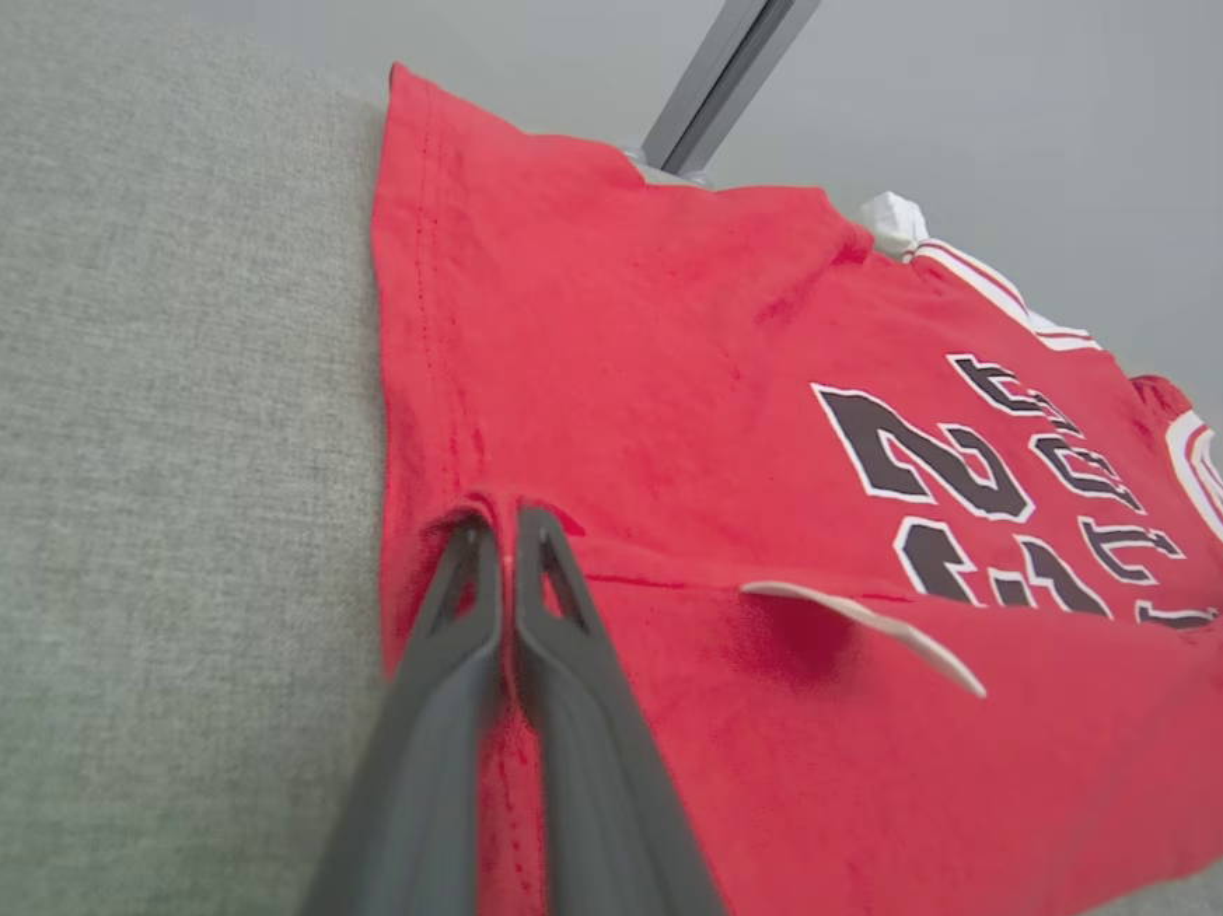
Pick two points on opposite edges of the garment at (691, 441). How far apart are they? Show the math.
Real size ≈ 27.5 cm
Edge pixels: (383, 163), (1173, 875)
Apparent size = sqrt((1173 - 383)^2 + (875 - 163)^2) = 1064 px
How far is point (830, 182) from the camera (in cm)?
61.7
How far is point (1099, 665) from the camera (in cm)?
17.8
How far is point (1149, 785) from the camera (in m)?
0.167
